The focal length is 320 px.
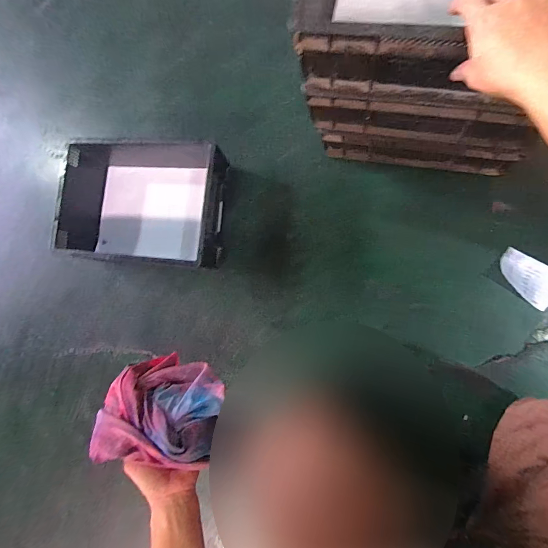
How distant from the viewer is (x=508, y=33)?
26.0 cm

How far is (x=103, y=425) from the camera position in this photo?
1.259ft

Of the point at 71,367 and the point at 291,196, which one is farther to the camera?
the point at 71,367

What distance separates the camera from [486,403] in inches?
21.41

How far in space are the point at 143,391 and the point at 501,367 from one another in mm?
611

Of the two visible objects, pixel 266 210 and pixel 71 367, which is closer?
pixel 266 210

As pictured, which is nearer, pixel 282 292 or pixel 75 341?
pixel 282 292

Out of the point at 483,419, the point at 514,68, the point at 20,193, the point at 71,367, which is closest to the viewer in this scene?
the point at 514,68

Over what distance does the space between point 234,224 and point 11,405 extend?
2.271ft

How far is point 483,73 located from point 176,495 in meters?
0.54

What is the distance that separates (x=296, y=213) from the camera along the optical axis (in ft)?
2.24

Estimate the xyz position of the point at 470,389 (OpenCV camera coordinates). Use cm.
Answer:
(33.5, 19.6, 54.7)

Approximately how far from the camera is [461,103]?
1.371ft

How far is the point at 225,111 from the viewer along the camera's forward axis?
72.1 cm

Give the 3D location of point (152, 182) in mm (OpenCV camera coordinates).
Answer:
(-282, -214, 750)

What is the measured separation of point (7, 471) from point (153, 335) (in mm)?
514

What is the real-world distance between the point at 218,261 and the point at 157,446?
1.328 feet

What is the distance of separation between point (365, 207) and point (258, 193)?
0.756ft

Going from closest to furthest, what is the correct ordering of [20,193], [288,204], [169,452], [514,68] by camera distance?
1. [514,68]
2. [169,452]
3. [288,204]
4. [20,193]

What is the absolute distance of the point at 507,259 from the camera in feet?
1.95

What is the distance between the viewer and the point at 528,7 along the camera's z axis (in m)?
0.26

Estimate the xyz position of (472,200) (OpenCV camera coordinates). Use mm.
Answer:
(382, -140, 617)

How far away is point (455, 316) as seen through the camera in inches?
25.05
